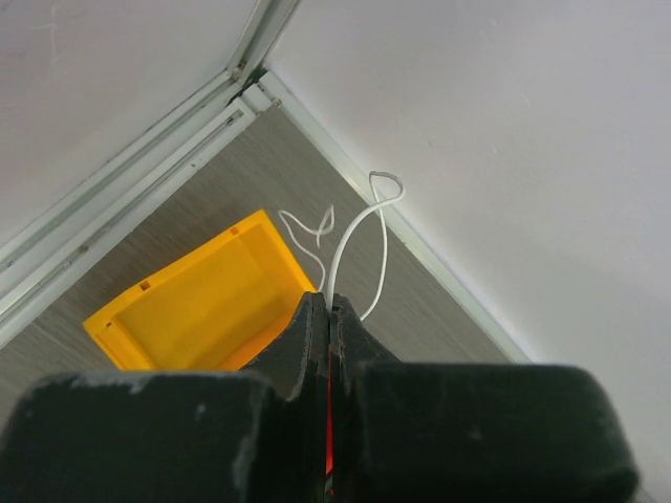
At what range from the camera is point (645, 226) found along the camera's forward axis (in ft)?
1.241

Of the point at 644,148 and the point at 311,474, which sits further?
the point at 644,148

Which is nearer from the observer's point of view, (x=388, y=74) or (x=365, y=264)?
(x=388, y=74)

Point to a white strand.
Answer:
(344,240)

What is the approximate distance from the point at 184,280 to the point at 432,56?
32.4cm

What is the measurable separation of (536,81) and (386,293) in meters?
0.297

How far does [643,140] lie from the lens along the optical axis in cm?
32.5

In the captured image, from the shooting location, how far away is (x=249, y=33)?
0.449 m

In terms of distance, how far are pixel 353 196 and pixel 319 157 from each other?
0.067 m

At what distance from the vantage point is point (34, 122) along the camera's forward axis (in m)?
0.255

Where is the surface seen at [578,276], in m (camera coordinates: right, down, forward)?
(0.280, 0.026, 0.474)

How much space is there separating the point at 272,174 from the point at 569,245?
13.55 inches

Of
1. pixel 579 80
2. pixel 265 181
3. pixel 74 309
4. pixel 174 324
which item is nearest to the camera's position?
pixel 579 80

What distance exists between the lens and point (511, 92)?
14.19 inches

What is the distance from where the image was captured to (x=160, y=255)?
1.356 feet

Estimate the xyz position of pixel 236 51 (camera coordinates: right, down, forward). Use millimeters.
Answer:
(-118, -237, 481)

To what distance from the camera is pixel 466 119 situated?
40.8cm

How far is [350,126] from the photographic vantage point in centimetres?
51.3
